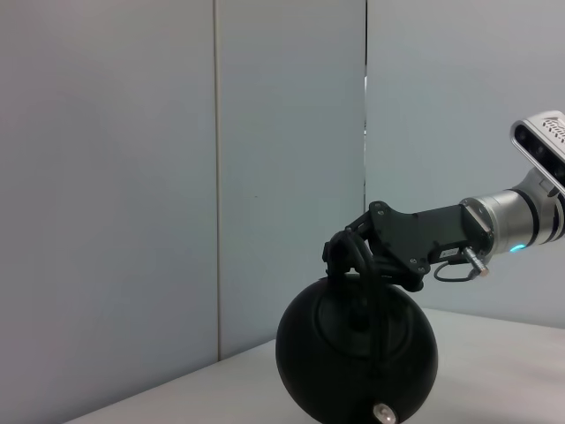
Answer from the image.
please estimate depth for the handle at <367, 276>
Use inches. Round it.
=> 17 inches
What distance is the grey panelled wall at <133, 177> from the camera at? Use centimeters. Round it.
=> 59 centimeters
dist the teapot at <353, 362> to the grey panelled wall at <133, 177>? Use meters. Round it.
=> 0.32 meters
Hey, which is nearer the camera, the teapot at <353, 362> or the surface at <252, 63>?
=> the teapot at <353, 362>
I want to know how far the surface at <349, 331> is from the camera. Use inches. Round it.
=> 17 inches
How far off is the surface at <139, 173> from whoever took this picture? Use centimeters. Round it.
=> 60 centimeters
